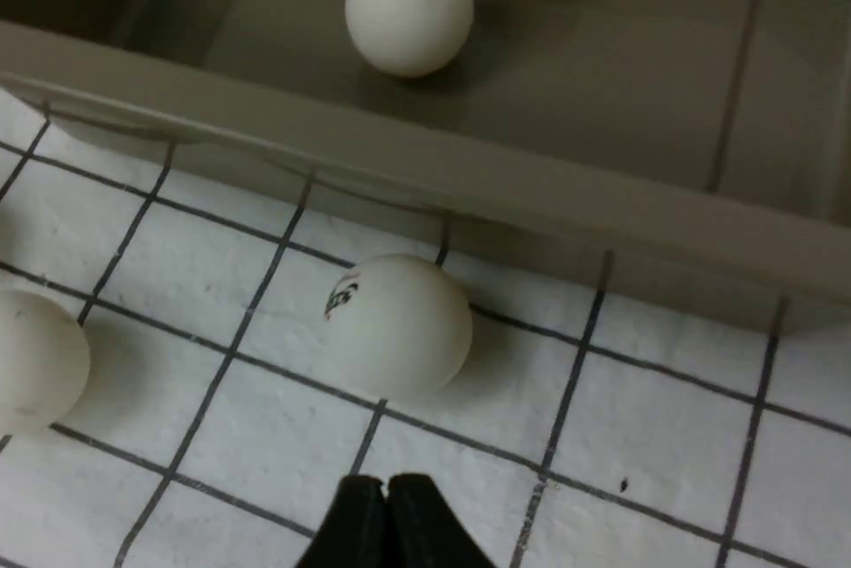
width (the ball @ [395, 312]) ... 1.5 inches.
